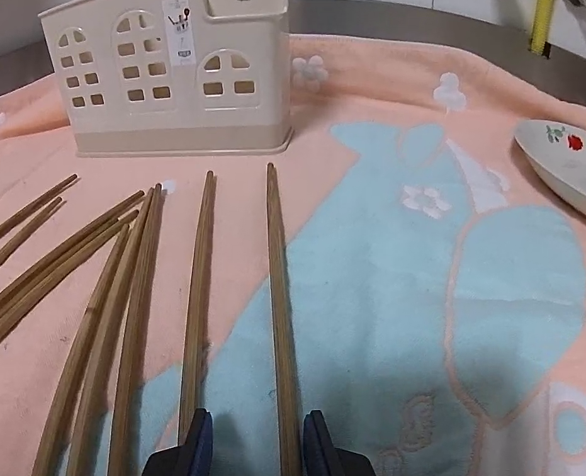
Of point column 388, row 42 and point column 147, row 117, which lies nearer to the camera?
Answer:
Point column 147, row 117.
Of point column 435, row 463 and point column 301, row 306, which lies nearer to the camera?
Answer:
Point column 435, row 463.
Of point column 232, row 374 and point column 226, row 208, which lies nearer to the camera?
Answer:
Point column 232, row 374.
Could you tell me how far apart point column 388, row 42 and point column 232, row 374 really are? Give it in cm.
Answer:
35.0cm.
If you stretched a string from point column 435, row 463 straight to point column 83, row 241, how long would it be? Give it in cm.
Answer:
20.8cm.
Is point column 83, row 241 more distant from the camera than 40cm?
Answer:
Nope.
